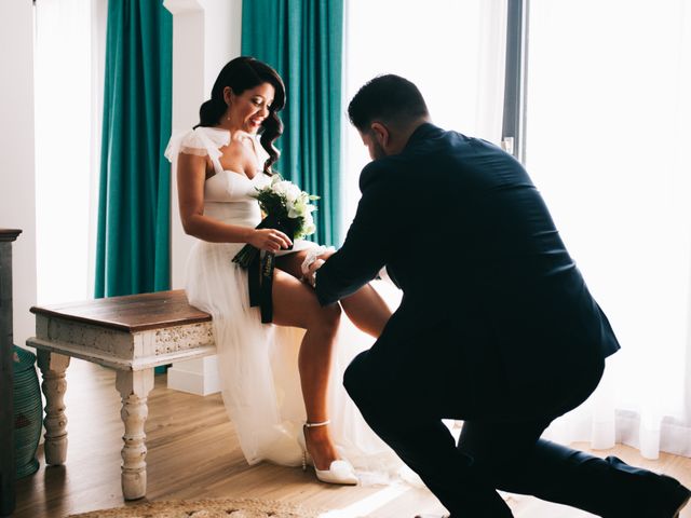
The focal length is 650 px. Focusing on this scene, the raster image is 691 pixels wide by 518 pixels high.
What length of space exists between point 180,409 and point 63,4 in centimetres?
322

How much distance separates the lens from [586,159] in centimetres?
272

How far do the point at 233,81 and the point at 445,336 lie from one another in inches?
63.8

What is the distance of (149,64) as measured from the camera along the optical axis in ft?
12.8

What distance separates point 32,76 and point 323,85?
142cm

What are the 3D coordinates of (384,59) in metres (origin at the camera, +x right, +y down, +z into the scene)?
(0.20, -1.01, 3.29)

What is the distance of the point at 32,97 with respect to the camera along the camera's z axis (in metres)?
2.61

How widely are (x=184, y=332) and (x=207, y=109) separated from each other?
99 centimetres

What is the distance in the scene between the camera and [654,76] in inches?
101

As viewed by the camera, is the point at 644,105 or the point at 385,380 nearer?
the point at 385,380

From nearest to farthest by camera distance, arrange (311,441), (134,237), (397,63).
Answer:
(311,441) < (397,63) < (134,237)

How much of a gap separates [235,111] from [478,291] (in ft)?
5.31

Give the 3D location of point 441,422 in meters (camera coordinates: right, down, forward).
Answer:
(0.24, 0.41, 1.61)

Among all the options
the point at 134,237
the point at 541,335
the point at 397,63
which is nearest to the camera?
the point at 541,335

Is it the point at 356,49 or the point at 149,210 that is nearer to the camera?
the point at 356,49

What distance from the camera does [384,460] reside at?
2.39 meters

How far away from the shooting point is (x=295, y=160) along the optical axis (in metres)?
3.52

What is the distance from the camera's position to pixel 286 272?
8.50 feet

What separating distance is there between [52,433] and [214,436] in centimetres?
66

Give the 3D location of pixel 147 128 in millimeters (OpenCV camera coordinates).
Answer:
(-1213, -797, 3973)

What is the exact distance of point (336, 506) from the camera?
2098 mm

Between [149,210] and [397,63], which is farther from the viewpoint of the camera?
[149,210]

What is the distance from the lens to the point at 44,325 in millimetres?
2391
